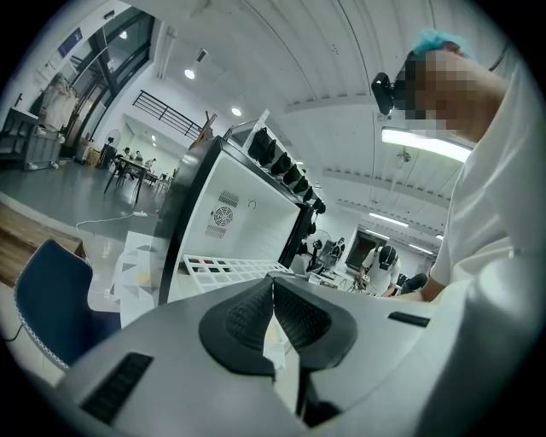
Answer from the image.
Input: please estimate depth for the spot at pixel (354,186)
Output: 3.03 m
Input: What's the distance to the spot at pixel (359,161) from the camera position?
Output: 2.11 m
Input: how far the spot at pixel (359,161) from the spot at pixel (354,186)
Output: 1.07 m
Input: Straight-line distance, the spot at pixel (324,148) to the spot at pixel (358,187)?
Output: 1.54 m
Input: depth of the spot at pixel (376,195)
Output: 2.81 m
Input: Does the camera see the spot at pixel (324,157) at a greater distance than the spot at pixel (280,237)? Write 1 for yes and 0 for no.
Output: 1
